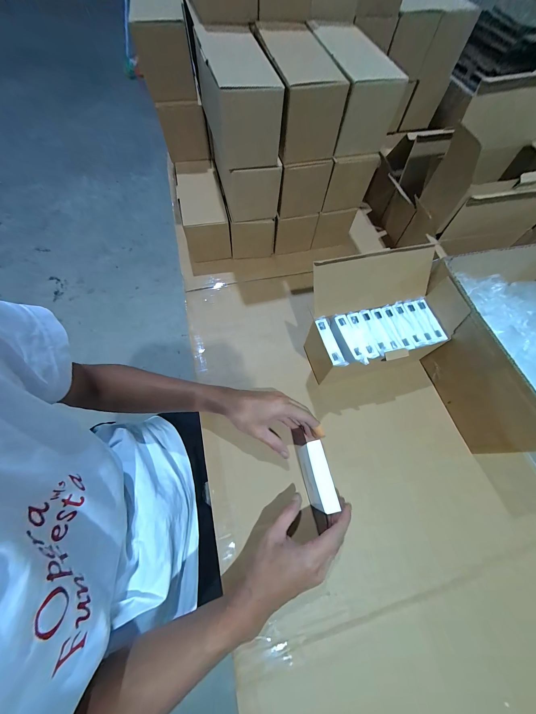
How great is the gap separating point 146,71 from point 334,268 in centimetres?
70.8

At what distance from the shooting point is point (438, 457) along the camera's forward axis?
0.42 metres

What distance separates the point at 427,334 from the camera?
40.8 centimetres

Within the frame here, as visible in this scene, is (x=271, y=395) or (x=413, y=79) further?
(x=413, y=79)

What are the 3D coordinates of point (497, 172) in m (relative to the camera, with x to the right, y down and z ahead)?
(0.446, -0.359, 0.466)

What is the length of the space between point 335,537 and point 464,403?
29.9 cm

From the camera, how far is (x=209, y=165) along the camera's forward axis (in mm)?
570

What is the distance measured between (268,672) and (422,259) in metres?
0.61

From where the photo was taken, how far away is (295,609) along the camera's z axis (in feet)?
1.06

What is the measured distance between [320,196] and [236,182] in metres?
0.18

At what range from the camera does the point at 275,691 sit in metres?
0.29

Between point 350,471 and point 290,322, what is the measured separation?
0.992 ft

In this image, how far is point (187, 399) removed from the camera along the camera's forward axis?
38.1cm

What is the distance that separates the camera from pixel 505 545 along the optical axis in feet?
1.20

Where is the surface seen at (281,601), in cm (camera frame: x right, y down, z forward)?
(1.6, 29.3, 28.7)

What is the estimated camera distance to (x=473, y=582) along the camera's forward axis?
1.143 feet

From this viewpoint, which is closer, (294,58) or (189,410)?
(189,410)

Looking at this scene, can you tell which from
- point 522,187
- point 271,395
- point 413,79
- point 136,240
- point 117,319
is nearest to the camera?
point 271,395

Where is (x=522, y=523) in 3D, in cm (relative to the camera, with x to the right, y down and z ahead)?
(39.3, 25.8, 37.1)

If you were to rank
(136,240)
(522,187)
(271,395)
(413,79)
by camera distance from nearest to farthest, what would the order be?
(271,395) → (522,187) → (413,79) → (136,240)

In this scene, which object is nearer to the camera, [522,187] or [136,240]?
[522,187]

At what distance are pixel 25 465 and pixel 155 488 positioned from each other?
0.22 metres

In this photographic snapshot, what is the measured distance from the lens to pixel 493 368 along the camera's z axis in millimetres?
345
